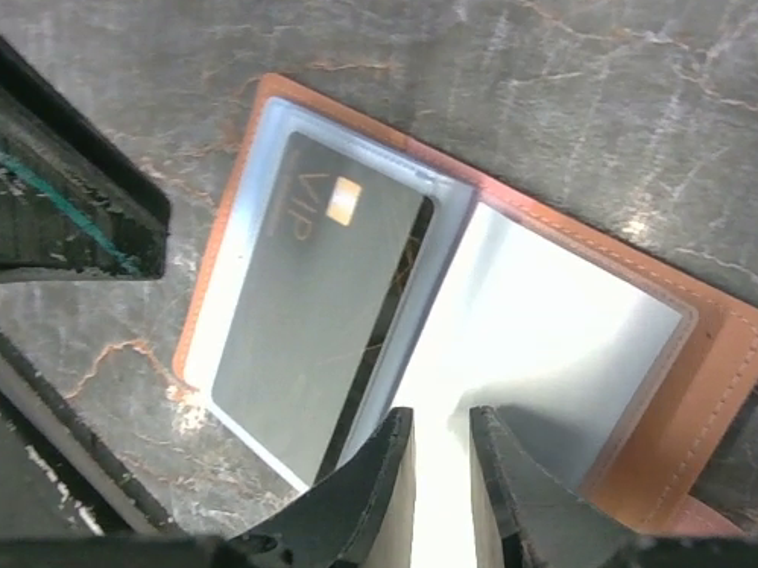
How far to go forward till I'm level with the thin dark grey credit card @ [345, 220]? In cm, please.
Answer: Looks like 5.0 centimeters.
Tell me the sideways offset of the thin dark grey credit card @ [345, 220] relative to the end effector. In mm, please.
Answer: Best guess: 25 millimeters left.
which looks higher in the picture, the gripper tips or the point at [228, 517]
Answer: In the picture, the gripper tips appear higher than the point at [228, 517].
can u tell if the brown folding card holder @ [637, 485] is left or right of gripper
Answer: For the brown folding card holder @ [637, 485], it's right.
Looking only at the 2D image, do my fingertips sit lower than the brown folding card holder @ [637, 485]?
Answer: No.
